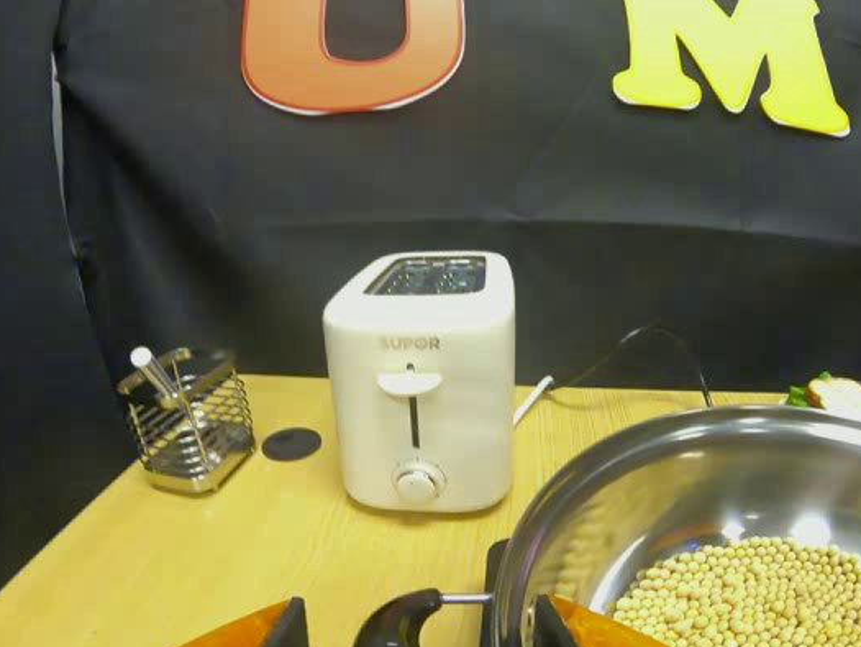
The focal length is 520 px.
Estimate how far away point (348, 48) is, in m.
0.46
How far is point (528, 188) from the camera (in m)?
0.53
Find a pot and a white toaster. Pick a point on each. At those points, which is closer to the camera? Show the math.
Pot: at (710, 475), depth ≈ 22.9 cm
White toaster: at (419, 324), depth ≈ 28.0 cm
Comparison: 22.9 < 28.0
Closer: pot
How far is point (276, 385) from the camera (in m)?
0.56
